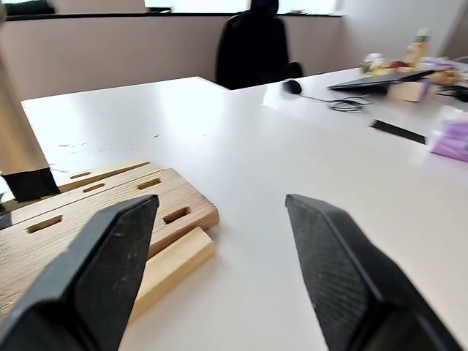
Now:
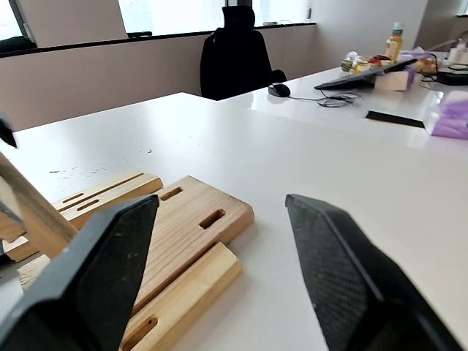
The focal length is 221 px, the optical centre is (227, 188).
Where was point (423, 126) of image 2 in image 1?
[424, 143]
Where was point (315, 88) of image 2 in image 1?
[329, 88]
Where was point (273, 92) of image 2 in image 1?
[285, 88]
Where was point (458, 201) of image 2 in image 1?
[438, 221]
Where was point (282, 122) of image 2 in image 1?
[289, 121]
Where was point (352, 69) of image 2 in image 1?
[369, 72]
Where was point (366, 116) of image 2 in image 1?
[373, 125]
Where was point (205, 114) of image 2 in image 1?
[216, 103]
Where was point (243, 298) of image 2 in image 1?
[222, 284]
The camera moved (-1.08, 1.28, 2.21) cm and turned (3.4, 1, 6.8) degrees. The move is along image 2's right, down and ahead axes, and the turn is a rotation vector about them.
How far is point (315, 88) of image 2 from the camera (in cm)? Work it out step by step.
Same point in image 1: (329, 88)
Lens distortion: small
Corrected for the turn = (329, 88) rotated by (-3.4, -1, -6.8) degrees = (310, 93)
Shift in x = 310 − 315 = -5 px, too small to triangulate
Depth ≈ 85.6 cm
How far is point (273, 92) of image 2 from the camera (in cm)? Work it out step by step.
Same point in image 1: (285, 88)
Lens distortion: small
Corrected for the turn = (285, 88) rotated by (-3.4, -1, -6.8) degrees = (268, 98)
Shift in y = 98 − 92 = 6 px, too small to triangulate
Depth ≈ 83.5 cm
